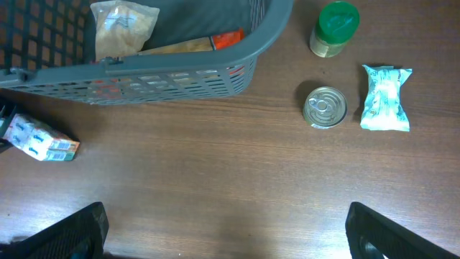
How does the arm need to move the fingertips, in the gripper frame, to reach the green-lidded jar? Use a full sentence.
The TCP reaches the green-lidded jar after a tool-frame translation of 17.8 cm to the right, 6.3 cm up and 35.5 cm forward.

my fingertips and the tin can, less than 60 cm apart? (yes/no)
yes

